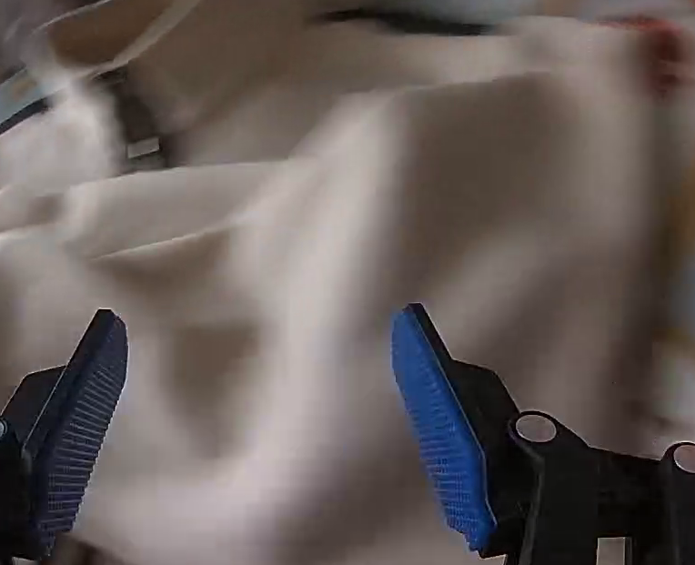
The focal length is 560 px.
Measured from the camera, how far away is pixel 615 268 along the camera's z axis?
18.4 cm

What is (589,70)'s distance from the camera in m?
0.21

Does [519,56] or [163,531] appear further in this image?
[519,56]

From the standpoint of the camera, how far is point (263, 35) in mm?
261

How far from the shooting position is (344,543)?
6.78 inches

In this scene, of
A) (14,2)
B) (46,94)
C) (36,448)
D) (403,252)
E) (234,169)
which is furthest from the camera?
(14,2)

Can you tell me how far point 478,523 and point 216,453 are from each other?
146mm

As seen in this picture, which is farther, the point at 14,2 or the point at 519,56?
the point at 14,2

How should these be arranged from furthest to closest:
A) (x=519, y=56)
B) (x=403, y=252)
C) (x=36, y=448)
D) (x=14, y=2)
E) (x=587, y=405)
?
(x=14, y=2) > (x=519, y=56) > (x=403, y=252) > (x=587, y=405) > (x=36, y=448)

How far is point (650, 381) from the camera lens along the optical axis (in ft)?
0.56

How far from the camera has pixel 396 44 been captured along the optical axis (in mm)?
279

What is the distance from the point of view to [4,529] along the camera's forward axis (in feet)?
0.21

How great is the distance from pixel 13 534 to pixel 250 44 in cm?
25.4

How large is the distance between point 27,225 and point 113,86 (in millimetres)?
114

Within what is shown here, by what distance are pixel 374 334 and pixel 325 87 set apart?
0.489 feet

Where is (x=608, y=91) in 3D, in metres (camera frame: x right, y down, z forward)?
(0.112, -0.073, 0.206)

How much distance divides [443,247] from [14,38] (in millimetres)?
1494

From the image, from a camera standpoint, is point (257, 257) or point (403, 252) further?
point (257, 257)

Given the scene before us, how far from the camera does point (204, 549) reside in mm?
182

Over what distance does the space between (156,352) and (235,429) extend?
0.164ft

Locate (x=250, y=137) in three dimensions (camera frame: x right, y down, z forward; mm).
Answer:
(-51, -76, 284)

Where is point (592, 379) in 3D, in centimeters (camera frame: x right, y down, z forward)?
(8.2, 3.5, 17.2)

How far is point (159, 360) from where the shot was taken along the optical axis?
223 millimetres
